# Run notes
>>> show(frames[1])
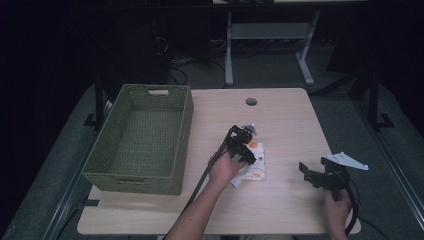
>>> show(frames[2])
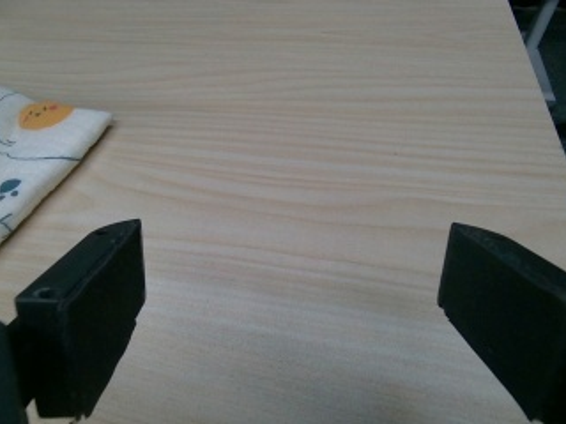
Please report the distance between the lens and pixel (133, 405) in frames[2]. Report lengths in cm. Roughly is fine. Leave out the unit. 12
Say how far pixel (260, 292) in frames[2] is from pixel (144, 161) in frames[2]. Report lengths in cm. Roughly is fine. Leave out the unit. 10
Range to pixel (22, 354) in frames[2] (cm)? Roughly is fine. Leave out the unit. 6
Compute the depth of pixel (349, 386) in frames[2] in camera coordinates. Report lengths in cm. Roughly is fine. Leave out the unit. 12
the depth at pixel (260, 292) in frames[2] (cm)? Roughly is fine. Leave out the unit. 15
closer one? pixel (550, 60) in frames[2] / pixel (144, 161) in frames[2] pixel (144, 161) in frames[2]
